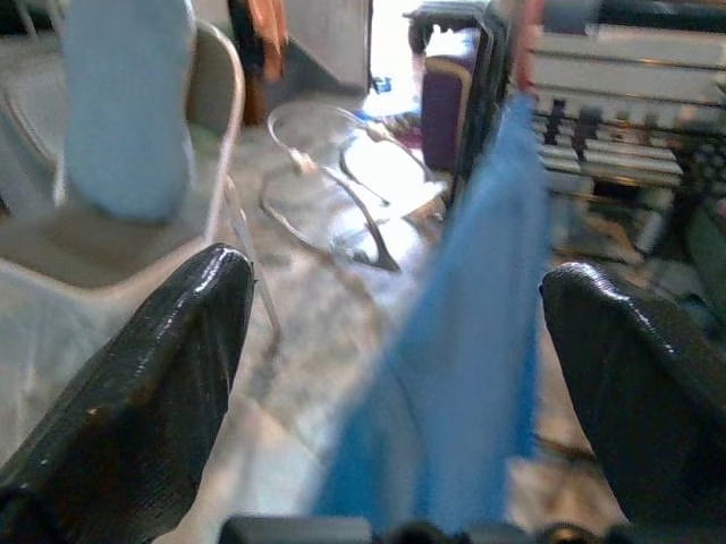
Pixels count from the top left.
| distance between pixel x=121, y=102 and pixel x=216, y=350 (m) | 0.908 |
| distance between pixel x=277, y=448 and pixel x=197, y=398 (m) | 0.953 |
| distance between pixel x=187, y=192 and pixel x=161, y=134 (m) | 0.114 |
| pixel x=197, y=398 depth (m) | 0.072 |
